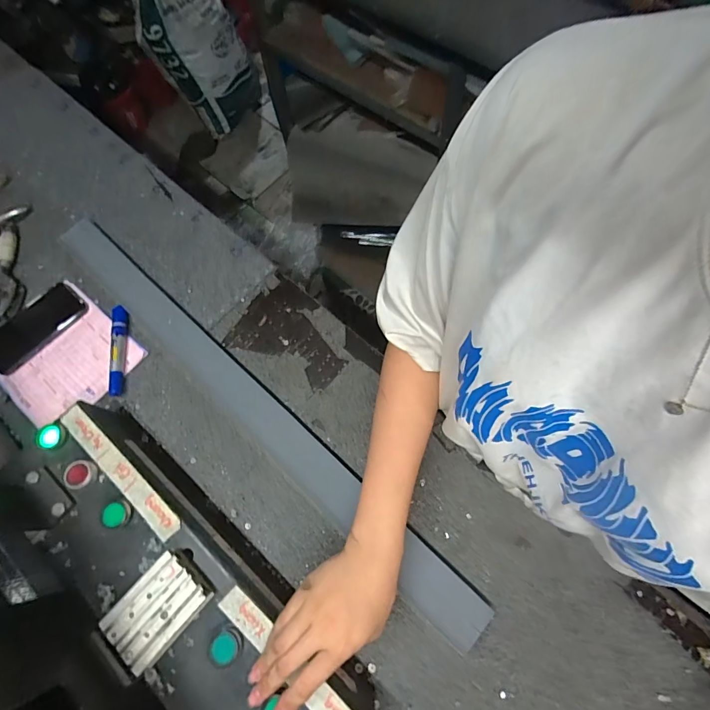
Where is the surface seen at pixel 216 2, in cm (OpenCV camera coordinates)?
(-55.9, -142.4, 161.3)

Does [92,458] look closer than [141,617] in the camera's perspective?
No

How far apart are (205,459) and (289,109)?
118.1 centimetres

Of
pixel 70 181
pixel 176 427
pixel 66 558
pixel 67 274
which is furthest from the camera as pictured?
pixel 70 181

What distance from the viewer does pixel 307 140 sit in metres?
1.231

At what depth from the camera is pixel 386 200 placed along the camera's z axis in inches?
46.67

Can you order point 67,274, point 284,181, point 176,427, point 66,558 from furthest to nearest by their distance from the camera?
point 284,181 > point 67,274 > point 176,427 > point 66,558

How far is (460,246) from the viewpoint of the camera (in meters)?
0.281

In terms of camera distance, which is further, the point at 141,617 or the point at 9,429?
the point at 9,429

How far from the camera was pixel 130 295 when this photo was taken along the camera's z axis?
593 mm

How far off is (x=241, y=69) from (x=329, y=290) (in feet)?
3.755

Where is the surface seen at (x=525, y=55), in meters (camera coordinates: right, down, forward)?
(0.094, -0.164, 0.219)

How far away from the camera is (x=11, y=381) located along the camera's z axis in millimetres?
556

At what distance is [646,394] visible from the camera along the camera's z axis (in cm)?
21.9

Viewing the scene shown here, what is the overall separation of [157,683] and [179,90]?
6.879 feet

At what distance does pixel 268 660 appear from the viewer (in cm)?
34.8

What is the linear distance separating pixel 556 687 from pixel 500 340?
39.4cm

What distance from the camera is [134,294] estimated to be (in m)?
0.595

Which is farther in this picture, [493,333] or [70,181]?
[70,181]

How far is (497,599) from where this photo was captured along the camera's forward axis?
0.438 metres

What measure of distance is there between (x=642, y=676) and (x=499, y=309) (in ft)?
1.439

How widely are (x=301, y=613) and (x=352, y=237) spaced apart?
1238mm

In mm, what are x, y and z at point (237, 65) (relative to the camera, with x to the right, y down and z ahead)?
(-535, -1314, 1814)
